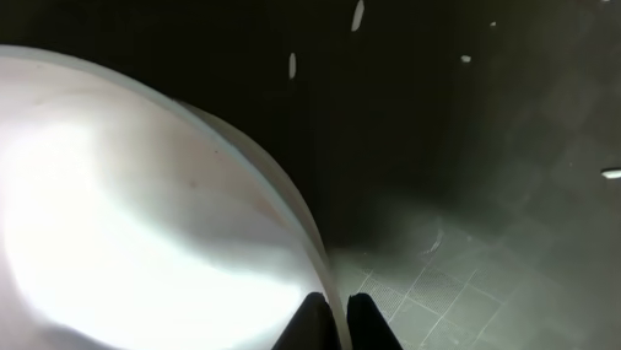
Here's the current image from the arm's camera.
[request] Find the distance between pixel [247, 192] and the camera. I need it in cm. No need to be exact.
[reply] Approx. 11 cm
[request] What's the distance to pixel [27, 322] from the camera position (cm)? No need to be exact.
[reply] Approx. 13 cm
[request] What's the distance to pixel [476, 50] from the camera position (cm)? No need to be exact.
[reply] Approx. 9 cm
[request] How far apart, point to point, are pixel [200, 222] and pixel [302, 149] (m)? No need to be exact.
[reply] Approx. 0.04 m
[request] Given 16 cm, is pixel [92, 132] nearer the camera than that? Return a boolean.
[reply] True
